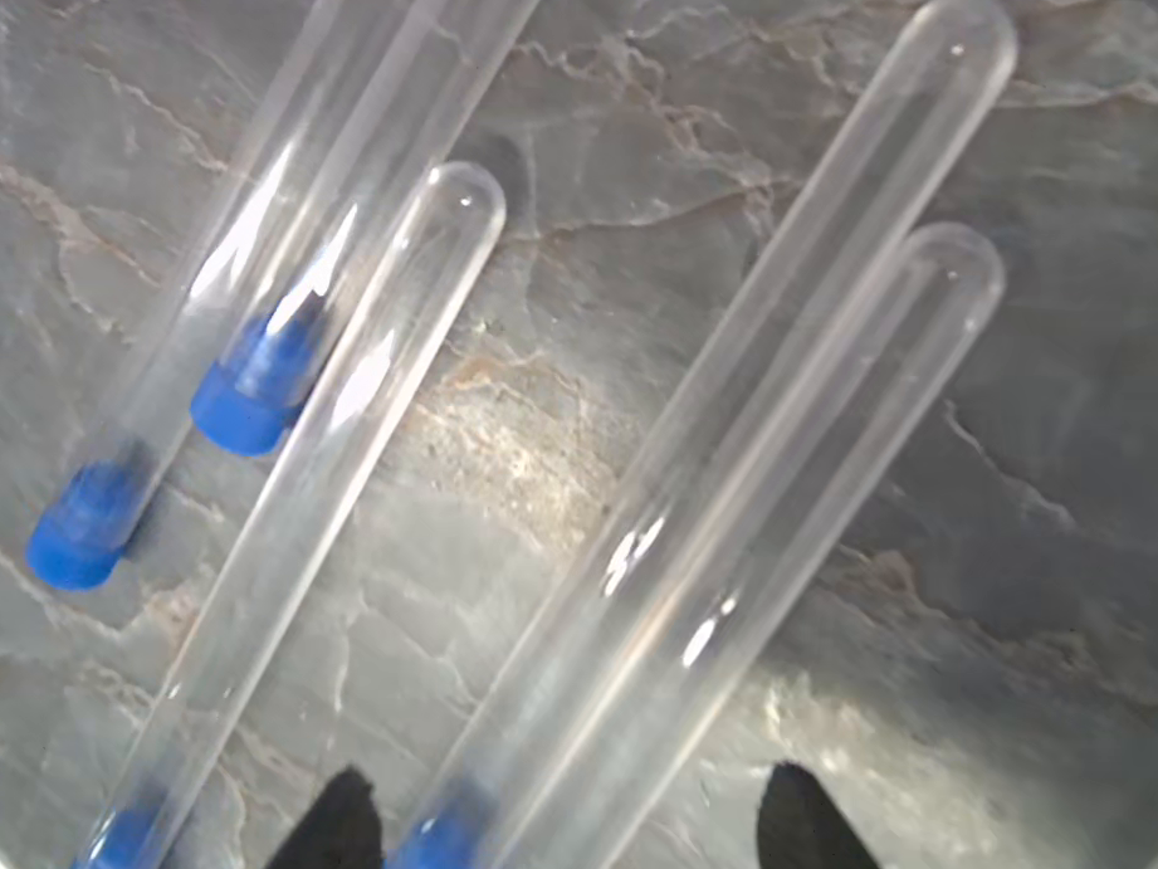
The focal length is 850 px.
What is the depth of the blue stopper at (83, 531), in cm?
14.6
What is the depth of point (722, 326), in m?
0.122
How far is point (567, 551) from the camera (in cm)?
13.4
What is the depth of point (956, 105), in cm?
10.9
